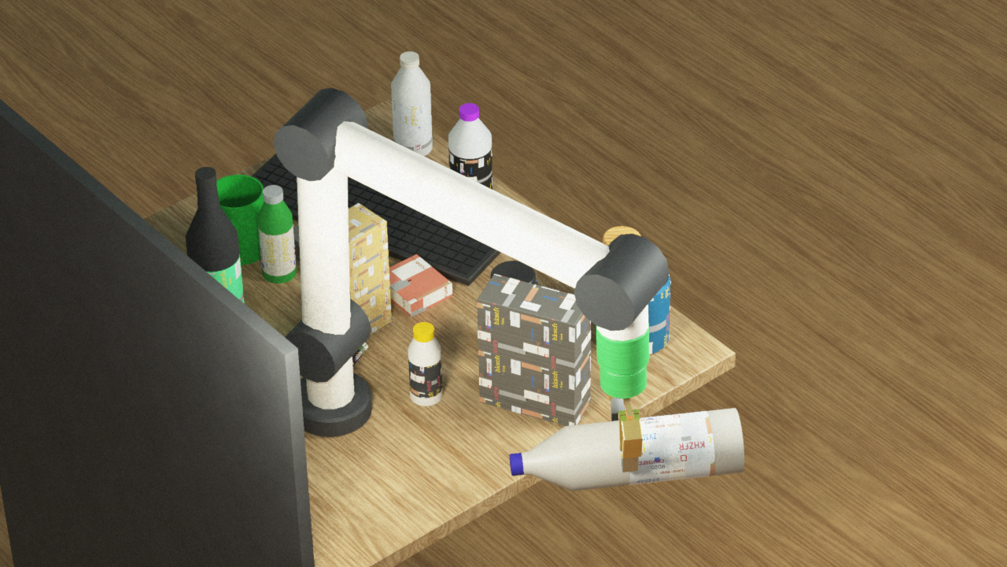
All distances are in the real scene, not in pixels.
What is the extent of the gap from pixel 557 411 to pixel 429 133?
0.678 m

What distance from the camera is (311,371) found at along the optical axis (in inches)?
164.53

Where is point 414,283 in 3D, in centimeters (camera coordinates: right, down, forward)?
(-13.3, 0.1, 446.3)

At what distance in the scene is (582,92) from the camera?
6083 millimetres

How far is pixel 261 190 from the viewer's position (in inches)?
177.97

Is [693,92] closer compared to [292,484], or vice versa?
[292,484]

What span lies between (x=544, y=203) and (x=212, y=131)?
28.01 inches

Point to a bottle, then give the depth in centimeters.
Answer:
(425, 366), 424.5 centimeters

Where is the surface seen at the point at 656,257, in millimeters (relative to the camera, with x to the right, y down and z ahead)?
(197, -34, 3822)

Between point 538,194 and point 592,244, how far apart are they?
2.005 metres

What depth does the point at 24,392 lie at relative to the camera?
4475mm

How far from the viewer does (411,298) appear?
4437mm

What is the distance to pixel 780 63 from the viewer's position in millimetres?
6152

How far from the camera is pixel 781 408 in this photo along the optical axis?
533.6 cm

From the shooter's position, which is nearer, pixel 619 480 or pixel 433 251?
pixel 619 480

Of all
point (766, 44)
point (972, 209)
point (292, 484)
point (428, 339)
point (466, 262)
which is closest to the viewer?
point (292, 484)

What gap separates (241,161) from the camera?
591.9 centimetres

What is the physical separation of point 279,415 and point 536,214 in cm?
42.3
